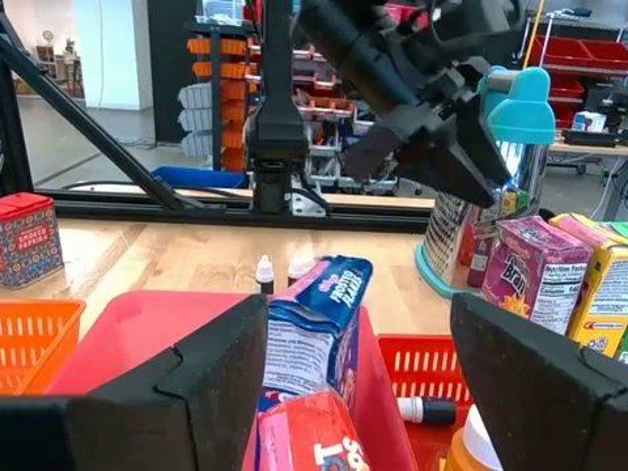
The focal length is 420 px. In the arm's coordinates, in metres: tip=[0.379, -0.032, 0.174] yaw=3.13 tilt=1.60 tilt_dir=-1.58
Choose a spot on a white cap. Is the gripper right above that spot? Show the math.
White cap: pixel (476, 446)
Going straight down, the gripper lands: below the image
Offset right in the image ≈ 0.062 m
Offset up in the image ≈ 0.042 m
Image right, in the arm's axes = (cos(yaw), sin(yaw)) = (cos(3.13), sin(3.13)) = (-1.000, 0.012)
Image up, in the arm's axes = (-sin(yaw), cos(yaw)) = (-0.012, -1.000)
Move = offset right × image right + offset up × image up = 0.062 × (-1.000, 0.012) + 0.042 × (-0.012, -1.000) = (-0.063, -0.041) m
Goal = tip + move = (0.379, -0.032) + (-0.063, -0.041) = (0.316, -0.073) m
Length of the move = √((-0.063)² + (-0.041)²) = 0.075 m
Lined up (within 0.02 m)? 0.075 ≥ 0.02, so no
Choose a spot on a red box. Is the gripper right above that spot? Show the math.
Red box: pixel (15, 220)
Going straight down, the gripper lands: below the image
Offset right in the image ≈ -0.304 m
Offset up in the image ≈ 0.291 m
Image right, in the arm's axes = (cos(yaw), sin(yaw)) = (cos(3.13), sin(3.13)) = (-1.000, 0.012)
Image up, in the arm's axes = (-sin(yaw), cos(yaw)) = (-0.012, -1.000)
Move = offset right × image right + offset up × image up = -0.304 × (-1.000, 0.012) + 0.291 × (-0.012, -1.000) = (0.301, -0.295) m
Goal = tip + move = (0.379, -0.032) + (0.301, -0.295) = (0.680, -0.327) m
Length of the move = √(0.301² + (-0.295)²) = 0.421 m
Lined up (within 0.02 m)? 0.421 ≥ 0.02, so no
